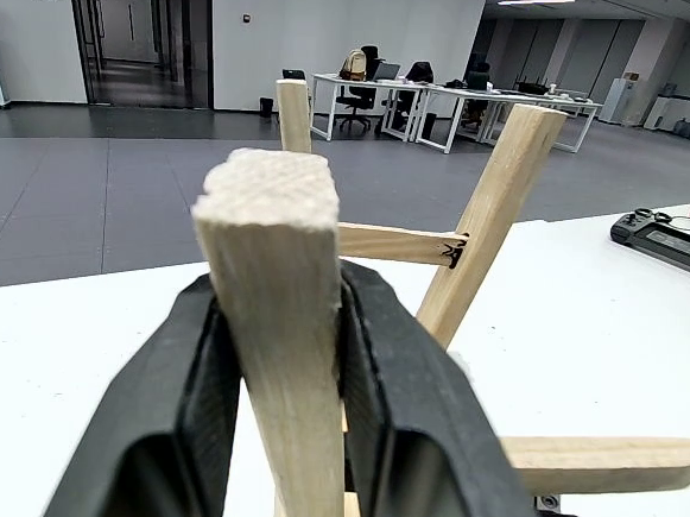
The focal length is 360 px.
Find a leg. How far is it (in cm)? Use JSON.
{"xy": [268, 219], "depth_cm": 6.3}
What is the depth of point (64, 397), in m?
0.28
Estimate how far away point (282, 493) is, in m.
0.10
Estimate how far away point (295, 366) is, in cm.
7.9
